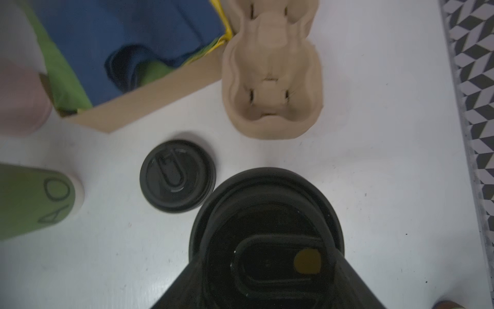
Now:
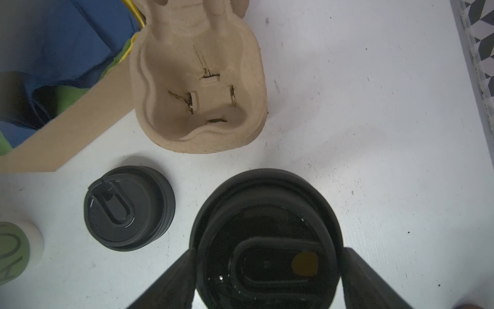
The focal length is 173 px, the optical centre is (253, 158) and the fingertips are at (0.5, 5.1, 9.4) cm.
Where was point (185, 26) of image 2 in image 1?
[269, 39]
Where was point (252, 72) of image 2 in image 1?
[314, 83]
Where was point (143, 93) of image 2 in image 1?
[231, 81]
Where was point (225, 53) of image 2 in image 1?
[288, 65]
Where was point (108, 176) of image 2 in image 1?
[170, 145]
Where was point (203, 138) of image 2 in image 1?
[272, 123]
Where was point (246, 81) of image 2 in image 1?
[309, 89]
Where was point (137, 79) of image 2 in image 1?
[227, 70]
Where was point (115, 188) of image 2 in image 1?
[174, 156]
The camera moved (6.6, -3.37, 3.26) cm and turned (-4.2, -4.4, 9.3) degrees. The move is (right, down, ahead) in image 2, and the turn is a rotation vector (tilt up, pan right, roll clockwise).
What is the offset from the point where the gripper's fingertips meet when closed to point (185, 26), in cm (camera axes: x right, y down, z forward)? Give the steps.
Same point in image 1: (269, 39)
Lens distortion: small
With the camera's turn undone = (269, 39) rotated by (4.2, 4.4, -9.3) degrees = (262, 16)
Shift in x = 262 - 185 = 77 px
Pixels from centre = 262 - 253 = 9 px
Depth = (focal length × move right - pixels from centre × move ahead) / shift = (173 × 6.6 - 9 × 3.26) / 77 = (1141.8 - 29.34) / 77 = 1112.46 / 77 = 14.4 cm
Right of the camera ≈ -5.7 cm
Down from the camera ≈ -10.3 cm
From the fingertips = (right, down, depth) - fingertips = (-5.7, -10.3, 14.4) - (0.5, 5.1, 9.4) = (-6.2, -15.4, 5.0) cm
Would the fingertips close on that exact spot? no
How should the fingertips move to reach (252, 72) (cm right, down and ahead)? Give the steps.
Same point in image 1: (314, 83)
Lens distortion: small
With the camera's turn undone = (314, 83) rotated by (4.2, 4.4, -9.3) degrees = (317, 54)
Shift in x = 317 - 252 = 65 px
Pixels from centre = 317 - 253 = 64 px
Depth = (focal length × move right - pixels from centre × move ahead) / shift = (173 × 6.6 - 64 × 3.26) / 65 = (1141.8 - 208.64) / 65 = 933.16 / 65 = 14.4 cm
Right of the camera ≈ -0.1 cm
Down from the camera ≈ -6.7 cm
From the fingertips = (right, down, depth) - fingertips = (-0.1, -6.7, 14.4) - (0.5, 5.1, 9.4) = (-0.6, -11.8, 5.0) cm
Would the fingertips close on that exact spot? no
